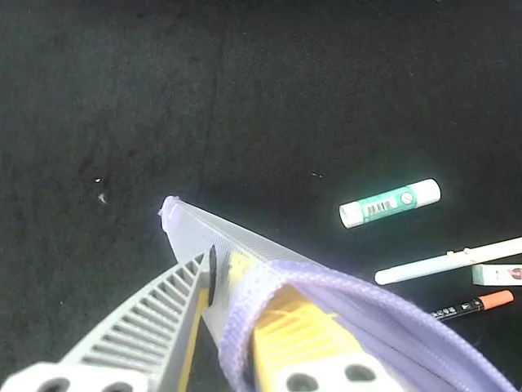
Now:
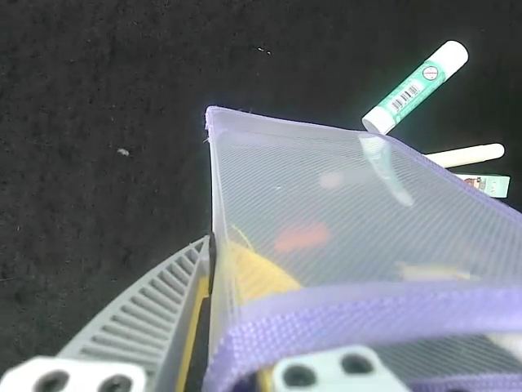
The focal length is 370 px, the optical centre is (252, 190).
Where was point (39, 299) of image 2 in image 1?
hidden
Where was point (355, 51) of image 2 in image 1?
[389, 149]
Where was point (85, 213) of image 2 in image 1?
hidden
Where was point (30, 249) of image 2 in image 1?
hidden
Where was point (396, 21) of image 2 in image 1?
[420, 123]
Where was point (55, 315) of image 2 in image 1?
out of view
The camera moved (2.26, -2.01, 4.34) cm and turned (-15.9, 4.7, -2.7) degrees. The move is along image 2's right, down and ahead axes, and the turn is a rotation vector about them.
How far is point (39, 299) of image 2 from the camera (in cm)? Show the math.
In image 1: hidden, so can't triangulate
Depth by eye ≈ 27.5 cm
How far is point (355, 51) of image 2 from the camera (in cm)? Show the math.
In image 1: (389, 149)
Lens distortion: small
With the camera's turn undone = (389, 149) rotated by (15.9, -4.7, 2.7) degrees = (368, 48)
Disparity in x = 368 - 355 = 13 px
Pixels from centre = 368 - 252 = 116 px
Depth = (focal length · move right - pixels from centre · move ahead) / disparity = (370 · 2.26 - 116 · 4.34) / 13 = (836.2 - 503.44) / 13 = 332.76 / 13 = 25.6 cm
